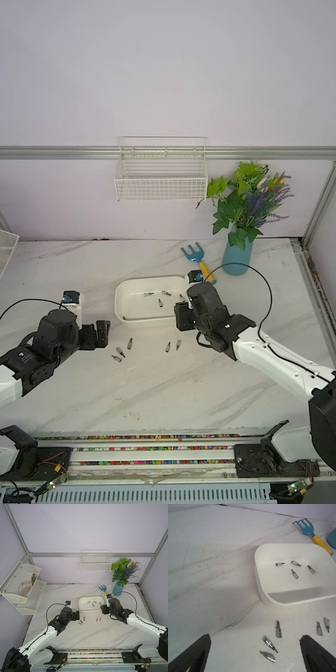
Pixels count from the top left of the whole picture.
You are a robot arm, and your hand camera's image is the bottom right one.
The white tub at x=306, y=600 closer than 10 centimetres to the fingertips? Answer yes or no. no
